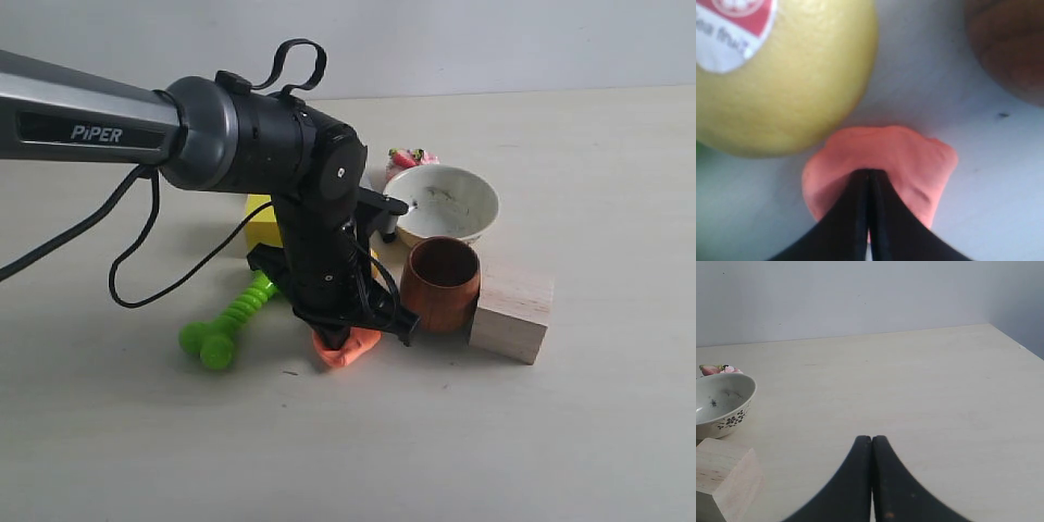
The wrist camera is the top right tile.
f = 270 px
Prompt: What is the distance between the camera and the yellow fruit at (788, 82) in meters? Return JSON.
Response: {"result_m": 0.054}

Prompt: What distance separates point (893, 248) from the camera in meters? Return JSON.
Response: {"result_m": 0.063}

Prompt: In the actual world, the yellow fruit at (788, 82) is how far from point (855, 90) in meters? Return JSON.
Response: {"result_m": 0.018}

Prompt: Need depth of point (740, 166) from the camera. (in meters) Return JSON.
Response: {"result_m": 0.120}

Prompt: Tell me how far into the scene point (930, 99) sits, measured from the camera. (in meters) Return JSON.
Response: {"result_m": 0.114}

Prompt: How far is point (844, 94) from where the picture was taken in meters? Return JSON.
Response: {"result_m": 0.063}

